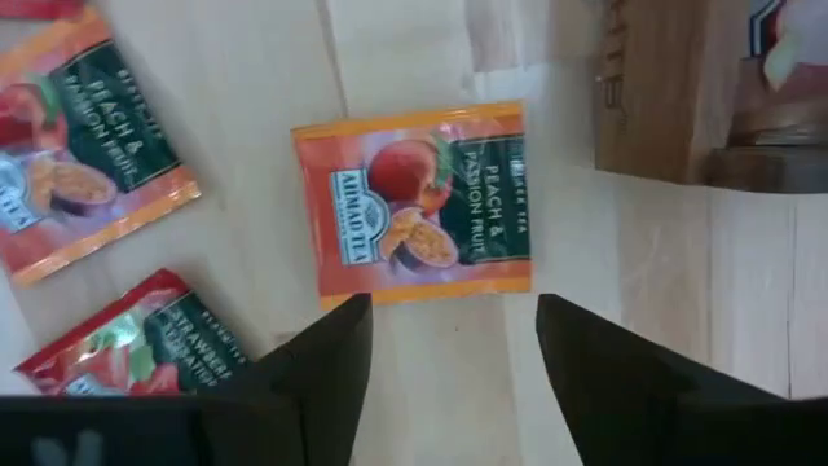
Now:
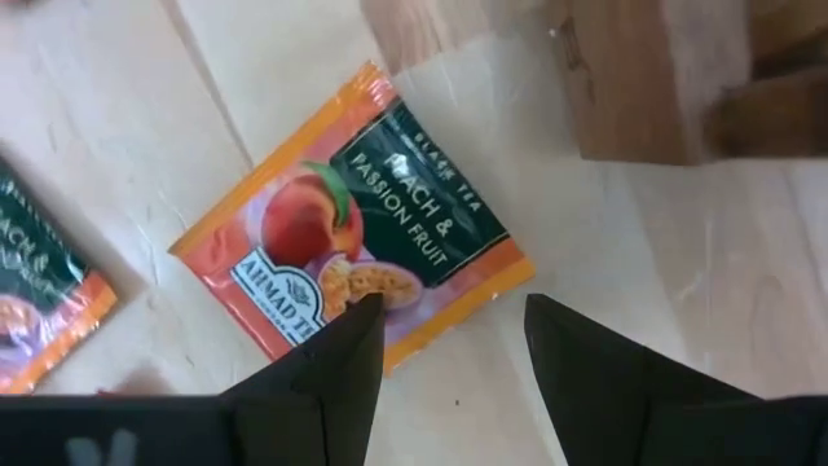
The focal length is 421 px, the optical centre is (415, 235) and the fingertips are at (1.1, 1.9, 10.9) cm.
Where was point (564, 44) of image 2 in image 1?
[607, 90]
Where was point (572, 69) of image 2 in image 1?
[608, 107]
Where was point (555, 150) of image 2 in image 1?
[576, 159]
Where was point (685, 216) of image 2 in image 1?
[644, 222]
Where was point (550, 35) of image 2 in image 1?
[595, 79]
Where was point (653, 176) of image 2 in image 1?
[636, 187]
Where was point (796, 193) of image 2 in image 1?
[713, 213]
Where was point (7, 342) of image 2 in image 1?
[78, 210]
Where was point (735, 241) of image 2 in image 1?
[670, 246]
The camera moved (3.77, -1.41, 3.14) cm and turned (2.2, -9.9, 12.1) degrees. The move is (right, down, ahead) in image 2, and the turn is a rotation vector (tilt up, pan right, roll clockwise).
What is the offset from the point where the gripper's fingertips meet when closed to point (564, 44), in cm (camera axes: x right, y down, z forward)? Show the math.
Match in image 1: (607, 90)
Lens distortion: small
Without the rotation = (607, 90) rotated by (-2.2, 9.9, -12.1) degrees = (661, 47)
Parallax in x = 661 − 564 = 97 px
Pixels from centre = 661 − 415 = 246 px
Depth = (focal length × move right − pixels from centre × move ahead) ÷ parallax = (421 × 3.77 − 246 × 3.14) ÷ 97 = (1587.17 − 772.44) ÷ 97 = 814.73 ÷ 97 = 8.4 cm
Right of the camera = (x − centre x) × depth ÷ focal length = (564 − 415) × 8.4 ÷ 421 = 3.0 cm
Down from the camera = (y − centre y) × depth ÷ focal length = (44 − 235) × 8.4 ÷ 421 = -3.8 cm
From the fingertips = (right, down, depth) − fingertips = (3.0, -3.8, 8.4) − (1.1, 1.9, 10.9) = (1.9, -5.7, -2.5) cm
Between the fingers? no
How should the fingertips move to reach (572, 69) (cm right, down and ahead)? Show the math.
Match in image 1: (608, 107)
Lens distortion: small
Without the rotation = (608, 107) rotated by (-2.2, 9.9, -12.1) degrees = (667, 65)
Parallax in x = 667 − 572 = 95 px
Pixels from centre = 667 − 415 = 252 px
Depth = (focal length × move right − pixels from centre × move ahead) ÷ parallax = (421 × 3.77 − 252 × 3.14) ÷ 95 = (1587.17 − 791.28) ÷ 95 = 795.89 ÷ 95 = 8.4 cm
Right of the camera = (x − centre x) × depth ÷ focal length = (572 − 415) × 8.4 ÷ 421 = 3.1 cm
Down from the camera = (y − centre y) × depth ÷ focal length = (69 − 235) × 8.4 ÷ 421 = -3.3 cm
From the fingertips = (right, down, depth) − fingertips = (3.1, -3.3, 8.4) − (1.1, 1.9, 10.9) = (2.0, -5.2, -2.5) cm
Between the fingers? no
